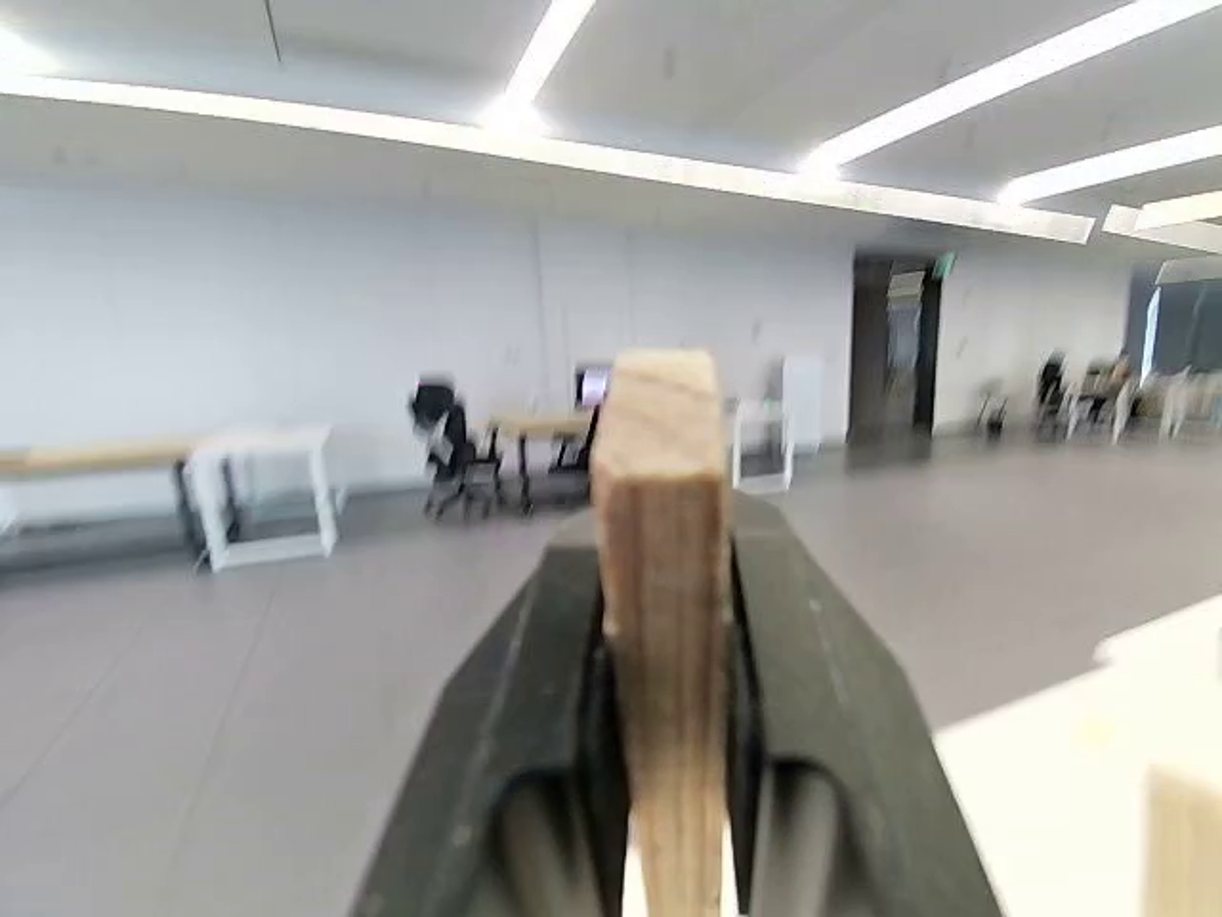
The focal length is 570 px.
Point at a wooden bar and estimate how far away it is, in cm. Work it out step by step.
Position in the image: (657, 688)
Edges: (607, 637), (724, 630)
Span in the image = √((724 - 607)² + (637 - 630)²) = 117 px
True span ≈ 1.3 cm
Depth = focal length × true span / span in the image = 570 × 1.3 / 117 = 6.3 cm
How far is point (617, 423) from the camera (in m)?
0.07
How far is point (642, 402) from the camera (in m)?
0.07
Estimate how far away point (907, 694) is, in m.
0.06
